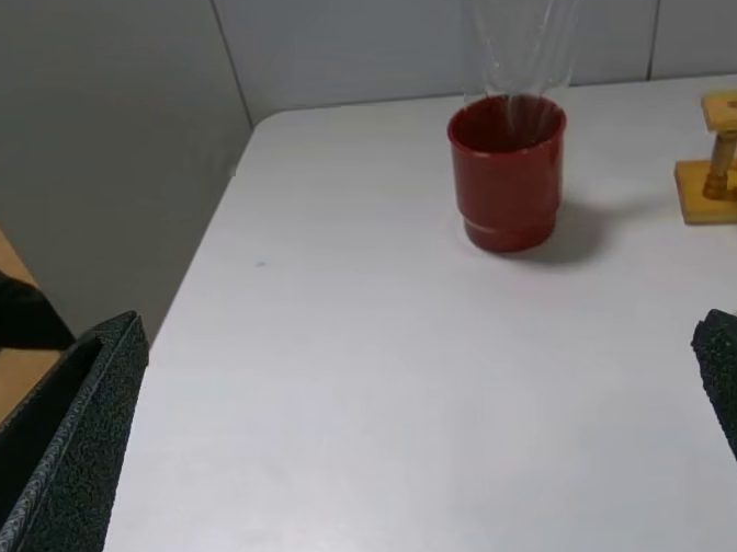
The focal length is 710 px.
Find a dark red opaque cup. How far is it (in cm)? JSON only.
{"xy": [505, 128], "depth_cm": 52.4}
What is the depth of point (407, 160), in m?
0.62
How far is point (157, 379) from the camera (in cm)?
50.1
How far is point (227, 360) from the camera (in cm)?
50.1
